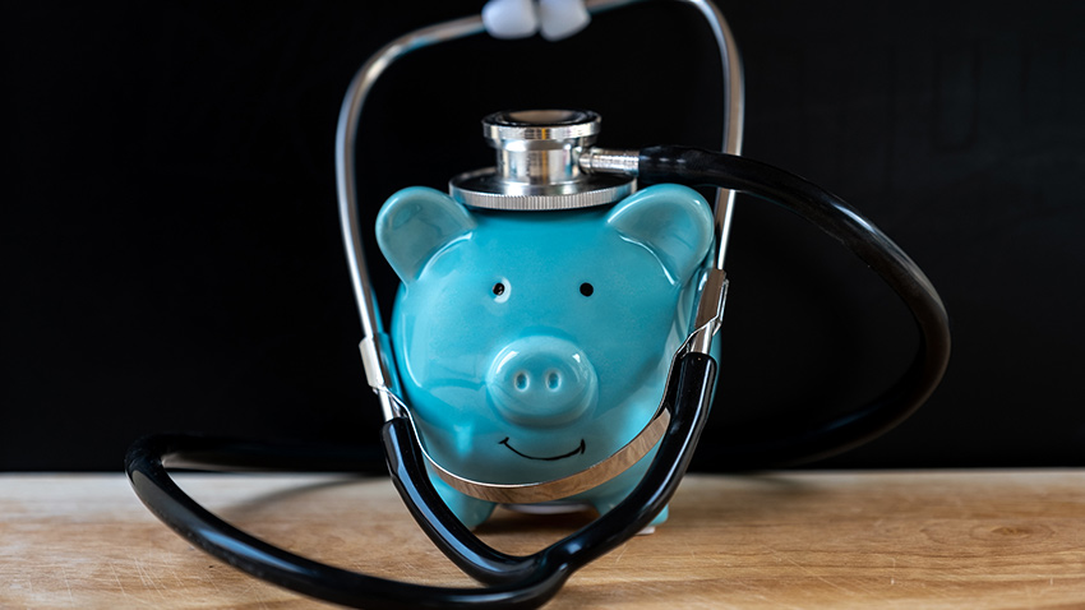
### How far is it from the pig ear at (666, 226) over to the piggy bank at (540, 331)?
0.041 metres

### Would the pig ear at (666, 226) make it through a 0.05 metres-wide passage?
yes

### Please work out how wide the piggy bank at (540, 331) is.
0.090 metres

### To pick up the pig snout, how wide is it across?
0.027 metres

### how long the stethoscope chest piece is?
0.046 metres

